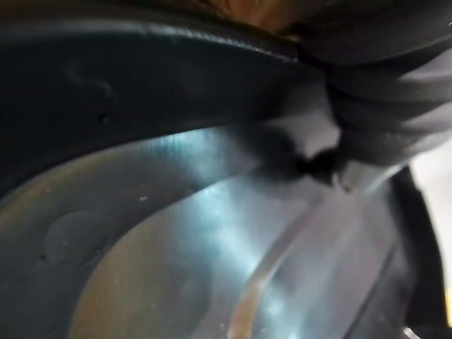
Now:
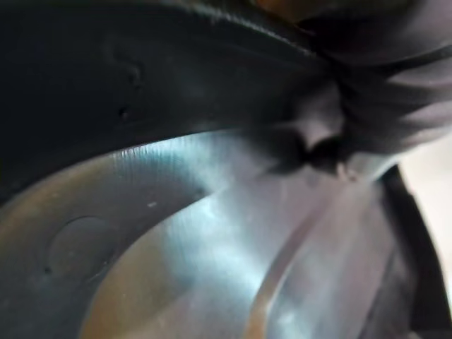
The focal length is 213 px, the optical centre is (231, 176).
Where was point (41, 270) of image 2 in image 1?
on the gripper
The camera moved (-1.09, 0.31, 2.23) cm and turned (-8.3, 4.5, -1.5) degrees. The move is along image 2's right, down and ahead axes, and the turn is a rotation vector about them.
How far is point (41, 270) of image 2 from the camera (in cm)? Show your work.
Match in image 1: it moves with the camera, so can't triangulate
Depth ≈ 4.6 cm
